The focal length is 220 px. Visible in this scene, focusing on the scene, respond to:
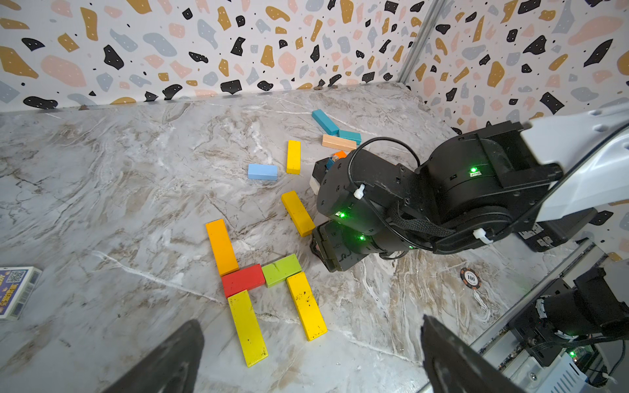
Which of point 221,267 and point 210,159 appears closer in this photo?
point 221,267

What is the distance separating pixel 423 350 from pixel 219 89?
2.240 feet

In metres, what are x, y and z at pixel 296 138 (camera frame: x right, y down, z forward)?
(-0.036, -0.156, 0.553)

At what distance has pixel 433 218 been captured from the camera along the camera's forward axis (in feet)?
0.646

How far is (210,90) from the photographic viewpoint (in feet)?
1.937

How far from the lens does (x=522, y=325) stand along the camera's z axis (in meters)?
0.386

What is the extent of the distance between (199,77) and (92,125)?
9.68 inches

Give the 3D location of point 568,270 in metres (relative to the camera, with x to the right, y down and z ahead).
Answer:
(0.572, 0.136, 0.488)

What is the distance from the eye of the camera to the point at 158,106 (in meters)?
0.519

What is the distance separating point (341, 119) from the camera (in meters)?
0.637

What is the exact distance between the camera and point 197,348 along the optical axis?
0.300 ft

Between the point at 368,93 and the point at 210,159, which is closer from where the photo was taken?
the point at 210,159

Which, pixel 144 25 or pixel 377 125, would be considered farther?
pixel 377 125

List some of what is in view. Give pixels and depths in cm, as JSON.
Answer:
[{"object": "green block", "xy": [280, 269], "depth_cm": 35.6}, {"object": "red block", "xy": [243, 279], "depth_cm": 33.6}, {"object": "orange bar", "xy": [222, 246], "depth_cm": 35.8}]

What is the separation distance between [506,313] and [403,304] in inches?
8.14

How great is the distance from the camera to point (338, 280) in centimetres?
37.8

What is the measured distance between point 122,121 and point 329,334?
575 millimetres

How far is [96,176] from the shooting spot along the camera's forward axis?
1.301 ft
